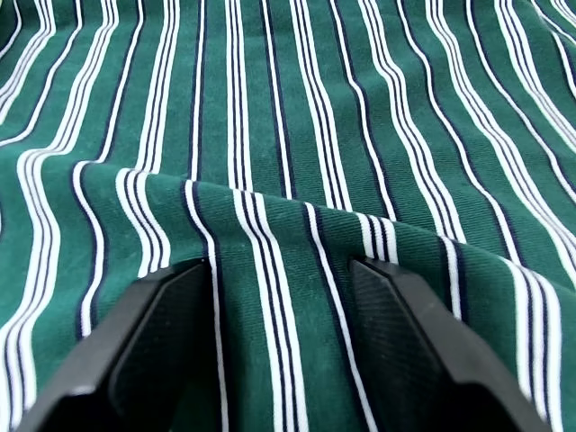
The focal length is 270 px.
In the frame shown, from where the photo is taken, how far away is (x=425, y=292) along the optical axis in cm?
6.8

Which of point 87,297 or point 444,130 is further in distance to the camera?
point 444,130

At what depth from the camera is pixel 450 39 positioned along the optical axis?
0.511ft

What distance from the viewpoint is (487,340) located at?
8.1cm

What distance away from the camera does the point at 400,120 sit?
0.437 feet

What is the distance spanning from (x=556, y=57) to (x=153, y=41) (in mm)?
223

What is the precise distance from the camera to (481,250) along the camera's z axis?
0.289ft

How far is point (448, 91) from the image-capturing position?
5.65 inches

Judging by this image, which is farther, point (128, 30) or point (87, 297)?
point (128, 30)

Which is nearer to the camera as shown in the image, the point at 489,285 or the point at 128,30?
the point at 489,285

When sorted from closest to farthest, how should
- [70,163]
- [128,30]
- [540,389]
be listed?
[540,389] → [70,163] → [128,30]

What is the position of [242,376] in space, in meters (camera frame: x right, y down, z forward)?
(-0.014, 0.045, 0.086)

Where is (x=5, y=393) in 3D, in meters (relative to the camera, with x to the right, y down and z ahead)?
(-0.082, 0.047, 0.076)

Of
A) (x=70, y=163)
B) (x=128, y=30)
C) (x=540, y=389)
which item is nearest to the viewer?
(x=540, y=389)

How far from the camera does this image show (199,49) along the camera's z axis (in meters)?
0.154

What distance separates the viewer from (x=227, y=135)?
0.130m

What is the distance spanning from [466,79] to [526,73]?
0.032 meters

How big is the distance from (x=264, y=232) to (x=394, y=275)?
5.0 centimetres

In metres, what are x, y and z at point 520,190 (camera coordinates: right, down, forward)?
(0.098, -0.017, 0.115)

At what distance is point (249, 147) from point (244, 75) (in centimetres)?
4.9

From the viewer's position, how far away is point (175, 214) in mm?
104

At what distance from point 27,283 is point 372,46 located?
0.194m

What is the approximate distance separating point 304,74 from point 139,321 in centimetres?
14.1
